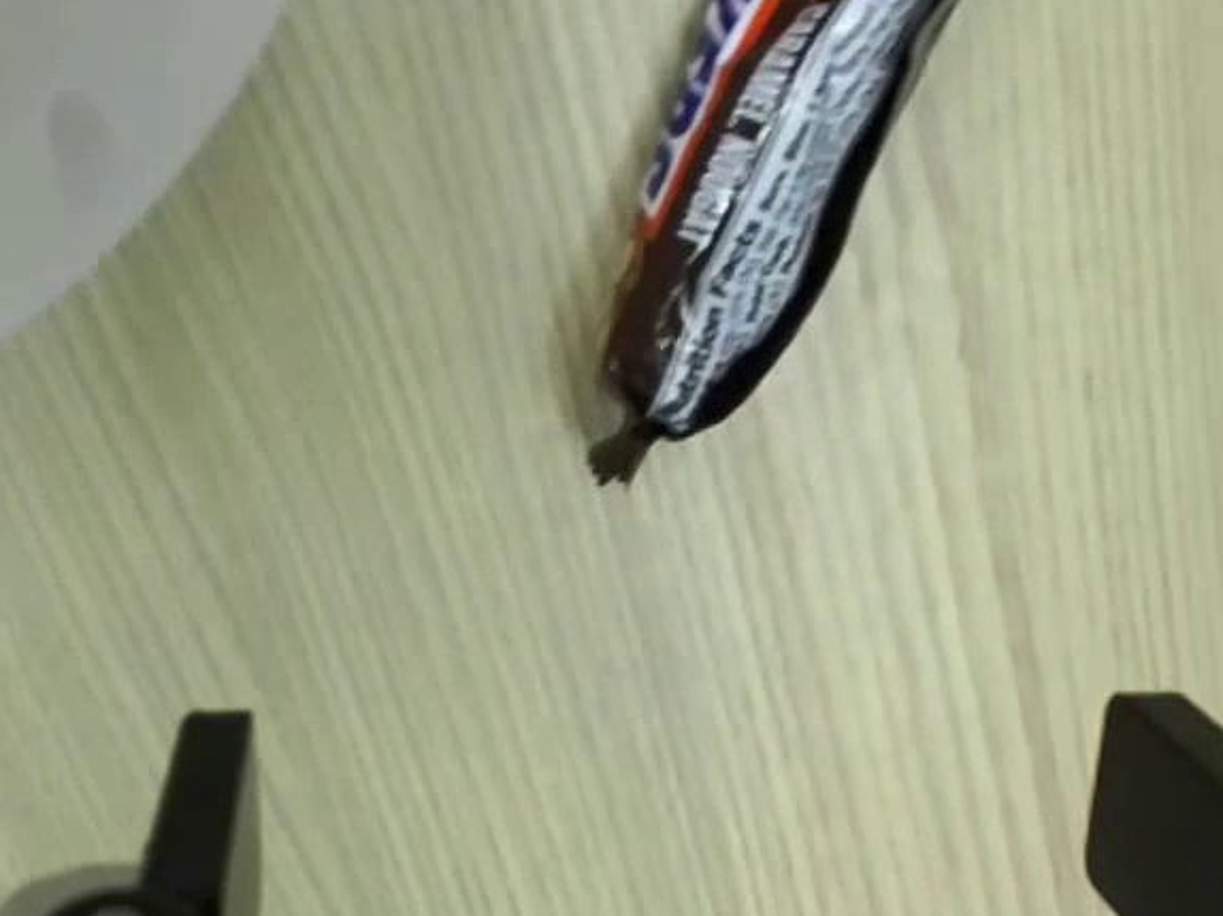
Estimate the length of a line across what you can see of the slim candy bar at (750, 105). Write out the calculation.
True span ≈ 3.2 cm
Edge pixels: (684, 73), (873, 165)
Apparent span = √((873 − 684)² + (165 − 73)²) = 210 px
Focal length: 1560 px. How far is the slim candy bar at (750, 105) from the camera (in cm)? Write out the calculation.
Distance from the camera = focal length × true span ÷ apparent span = 1560 × 3.2 ÷ 210 = 23.8 cm
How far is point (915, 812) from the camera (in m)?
0.296
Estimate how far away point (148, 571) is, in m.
0.277
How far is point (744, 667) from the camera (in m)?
0.286
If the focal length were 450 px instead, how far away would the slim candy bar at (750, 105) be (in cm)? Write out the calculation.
Distance from the camera = focal length × true span ÷ apparent span = 450 × 3.2 ÷ 210 = 6.9 cm
